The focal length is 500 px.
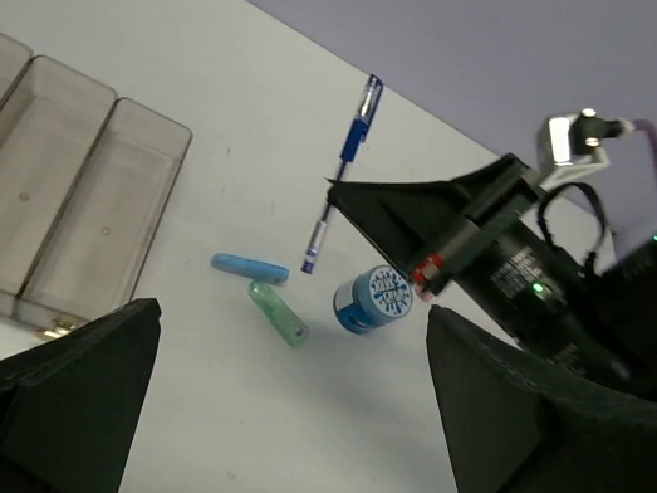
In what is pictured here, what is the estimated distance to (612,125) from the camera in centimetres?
30.6

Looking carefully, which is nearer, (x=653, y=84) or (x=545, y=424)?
(x=545, y=424)

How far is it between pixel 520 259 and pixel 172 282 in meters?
0.337

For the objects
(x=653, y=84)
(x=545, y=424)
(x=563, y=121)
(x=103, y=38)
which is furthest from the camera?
(x=653, y=84)

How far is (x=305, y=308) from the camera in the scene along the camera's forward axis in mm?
564

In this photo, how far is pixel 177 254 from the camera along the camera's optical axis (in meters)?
0.506

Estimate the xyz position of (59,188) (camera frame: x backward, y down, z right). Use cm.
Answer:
(-46.6, -5.6, -26.0)

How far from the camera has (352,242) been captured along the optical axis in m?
0.640

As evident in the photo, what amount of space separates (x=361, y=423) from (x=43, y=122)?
45.8cm

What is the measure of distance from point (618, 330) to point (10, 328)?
443 mm

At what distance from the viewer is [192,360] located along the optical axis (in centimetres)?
47.2

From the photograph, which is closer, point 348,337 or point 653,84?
point 348,337

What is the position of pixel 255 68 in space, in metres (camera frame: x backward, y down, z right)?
(-0.672, -0.241, -0.099)

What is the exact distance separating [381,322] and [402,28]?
44.2 centimetres

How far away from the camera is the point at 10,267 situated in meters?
0.417

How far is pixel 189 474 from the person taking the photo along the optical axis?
1.413 ft

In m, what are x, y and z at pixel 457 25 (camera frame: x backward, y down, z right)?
(-0.712, -0.313, 0.183)

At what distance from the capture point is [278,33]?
0.723 m

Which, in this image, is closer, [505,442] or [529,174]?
[505,442]

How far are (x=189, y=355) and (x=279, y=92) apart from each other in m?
0.382

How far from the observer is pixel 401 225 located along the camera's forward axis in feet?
1.052

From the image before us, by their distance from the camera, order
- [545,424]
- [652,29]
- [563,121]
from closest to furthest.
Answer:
1. [545,424]
2. [563,121]
3. [652,29]

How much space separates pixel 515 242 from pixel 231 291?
0.316 m
